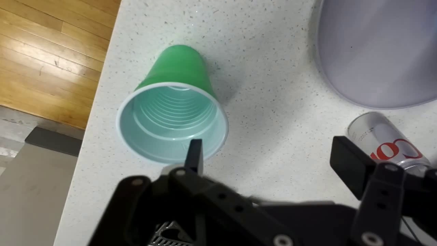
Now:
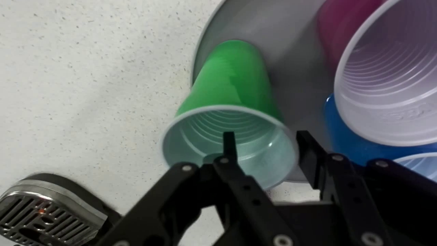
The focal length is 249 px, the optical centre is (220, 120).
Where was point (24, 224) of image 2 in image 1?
[166, 226]
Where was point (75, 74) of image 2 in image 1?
hidden
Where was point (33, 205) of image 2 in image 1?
hidden
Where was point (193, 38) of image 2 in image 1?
out of view
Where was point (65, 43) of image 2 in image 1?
[192, 40]
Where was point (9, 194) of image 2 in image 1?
hidden
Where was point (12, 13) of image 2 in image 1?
[145, 28]
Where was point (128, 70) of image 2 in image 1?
[249, 47]
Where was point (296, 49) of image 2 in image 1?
out of view
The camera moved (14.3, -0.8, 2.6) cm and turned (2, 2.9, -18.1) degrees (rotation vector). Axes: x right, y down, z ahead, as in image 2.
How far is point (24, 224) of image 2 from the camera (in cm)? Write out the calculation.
In image 1: (166, 226)
Lens distortion: small
Corrected for the turn = (166, 226) rotated by (-2, -2.9, 18.1) degrees = (119, 213)
Shift in x = 119 − 24 = 95 px
Pixels from centre = 119 − 220 = -101 px
Depth = (focal length × move right − pixels from centre × move ahead) ÷ shift = (249 × 14.3 − (-101) × 2.6) ÷ 95 = (3560.7 − (-262.6)) ÷ 95 = 3823.3 ÷ 95 = 40.2 cm
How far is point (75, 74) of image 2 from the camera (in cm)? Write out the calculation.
In image 1: hidden, so can't triangulate
Depth by eye ≈ 28.1 cm
